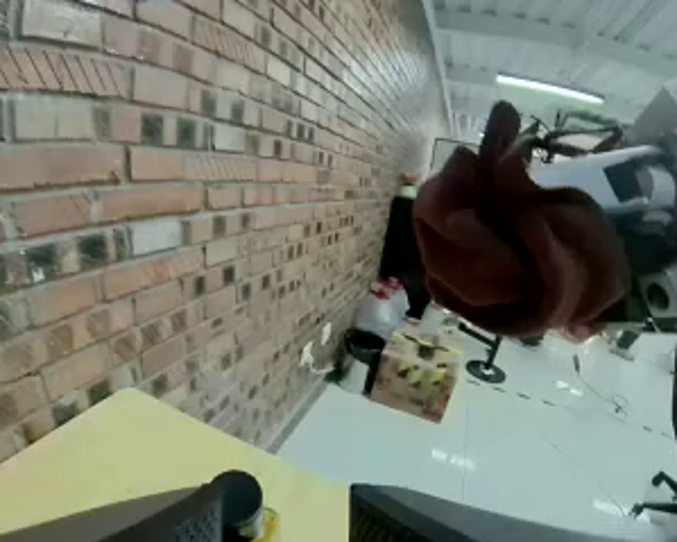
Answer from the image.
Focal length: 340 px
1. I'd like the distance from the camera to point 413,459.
Close to 139.9 cm.
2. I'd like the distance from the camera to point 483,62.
Close to 310.5 cm.
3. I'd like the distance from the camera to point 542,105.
Close to 324.9 cm.
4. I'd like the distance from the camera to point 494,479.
Close to 133.5 cm.
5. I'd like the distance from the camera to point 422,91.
Close to 266.9 cm.
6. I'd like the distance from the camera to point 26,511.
Close to 23.6 cm.
